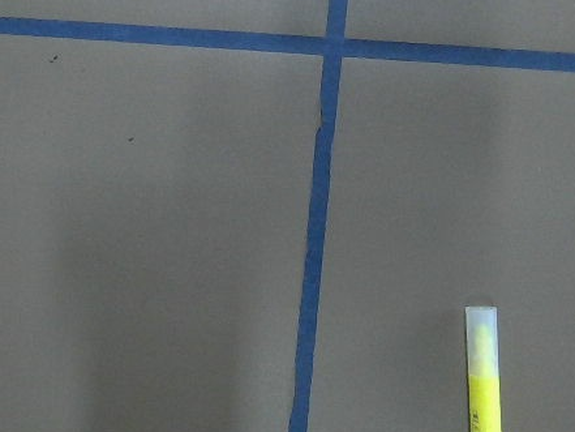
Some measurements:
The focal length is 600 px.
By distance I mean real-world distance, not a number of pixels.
Euclidean the point at [124, 129]–the point at [243, 418]: 0.176 m.
range to the point at [402, 290]: 0.334 m.
the point at [434, 174] depth: 0.334 m.
